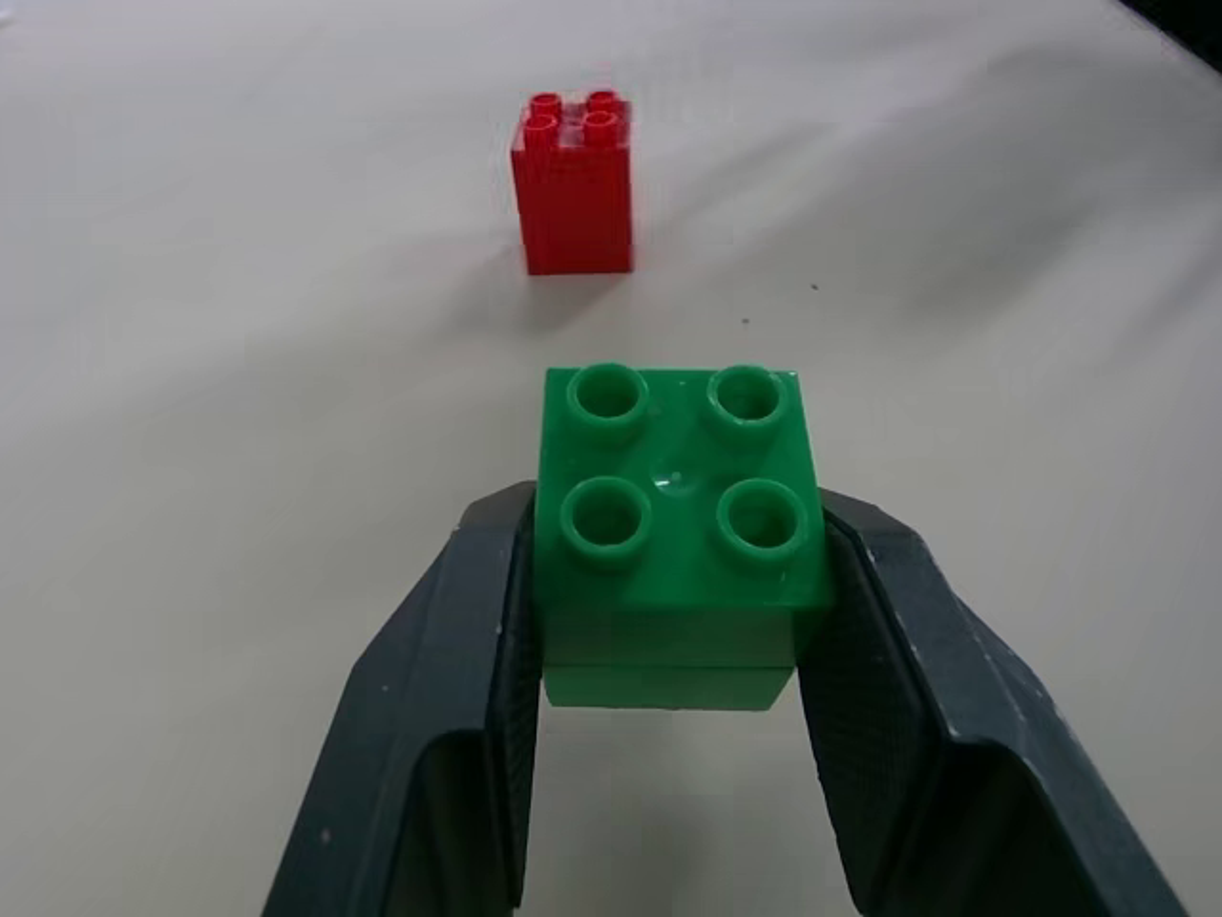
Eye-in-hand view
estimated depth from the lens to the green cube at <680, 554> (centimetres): 7.9
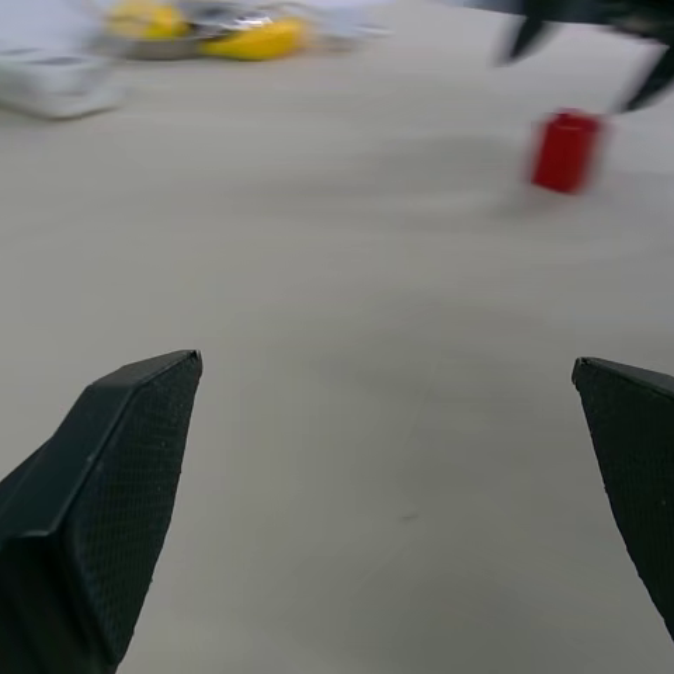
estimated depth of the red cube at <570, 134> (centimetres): 32.1
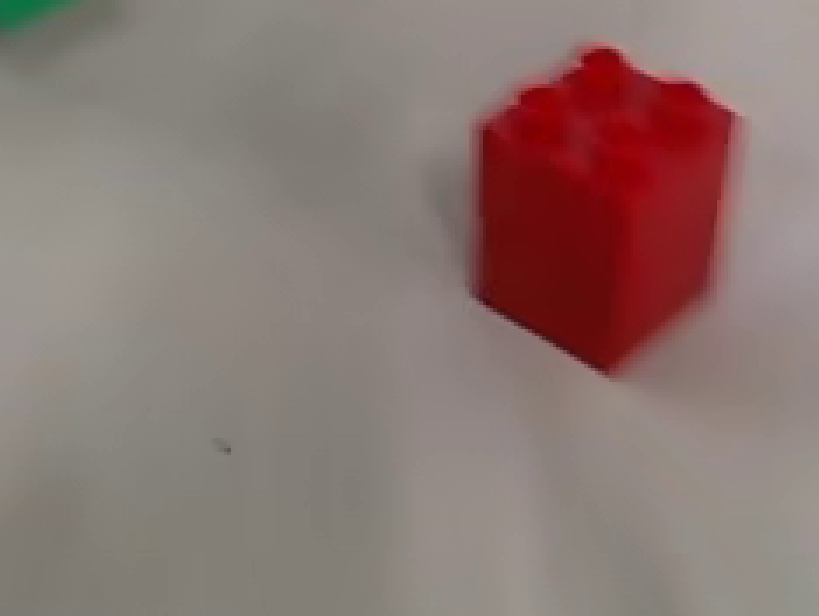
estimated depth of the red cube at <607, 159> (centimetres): 21.8
